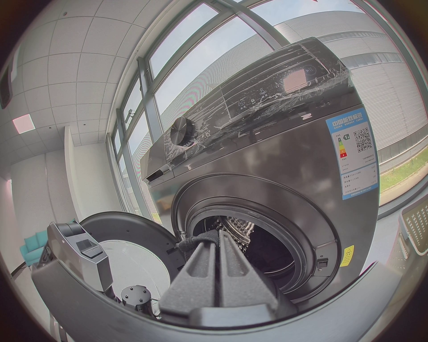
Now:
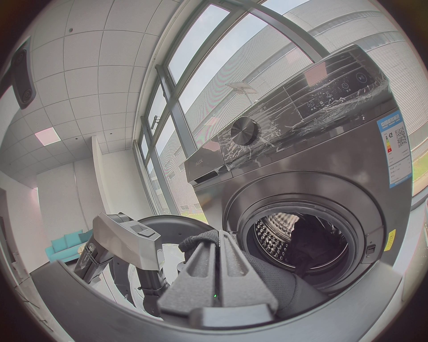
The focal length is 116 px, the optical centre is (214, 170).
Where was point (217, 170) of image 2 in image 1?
[162, 169]
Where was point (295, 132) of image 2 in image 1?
[223, 133]
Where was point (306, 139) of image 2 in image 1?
[235, 140]
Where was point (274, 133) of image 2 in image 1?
[204, 134]
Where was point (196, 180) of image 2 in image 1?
[147, 178]
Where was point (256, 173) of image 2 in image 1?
[193, 174]
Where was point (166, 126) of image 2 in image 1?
[140, 121]
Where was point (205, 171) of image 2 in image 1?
[153, 170]
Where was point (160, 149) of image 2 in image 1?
[134, 145]
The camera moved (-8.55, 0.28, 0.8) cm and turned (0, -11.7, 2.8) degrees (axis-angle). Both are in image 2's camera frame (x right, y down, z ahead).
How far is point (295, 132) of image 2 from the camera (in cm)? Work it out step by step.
In image 1: (223, 133)
Lens distortion: too large to triangulate
Depth by eye ~ 16.1 cm
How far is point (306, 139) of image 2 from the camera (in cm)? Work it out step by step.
In image 1: (235, 140)
Lens distortion: too large to triangulate
Depth by eye ~ 15.4 cm
